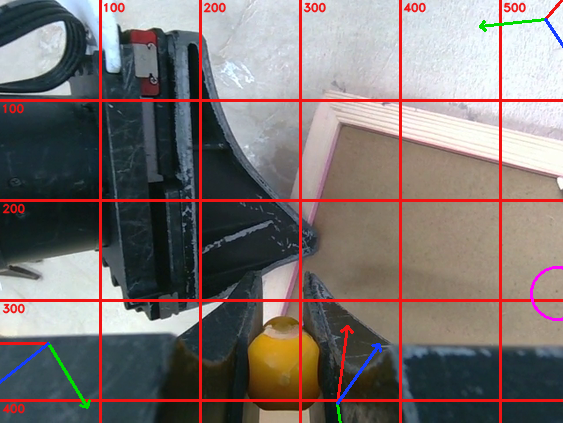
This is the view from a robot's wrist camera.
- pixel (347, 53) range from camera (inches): 8.3
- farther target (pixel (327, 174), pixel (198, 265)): pixel (327, 174)
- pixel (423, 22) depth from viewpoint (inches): 7.6
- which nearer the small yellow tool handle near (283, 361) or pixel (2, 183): small yellow tool handle near (283, 361)
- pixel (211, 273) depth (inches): 6.4
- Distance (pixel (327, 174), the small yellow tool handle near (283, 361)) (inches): 5.3
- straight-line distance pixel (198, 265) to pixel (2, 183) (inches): 2.9
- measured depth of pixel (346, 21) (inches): 8.3
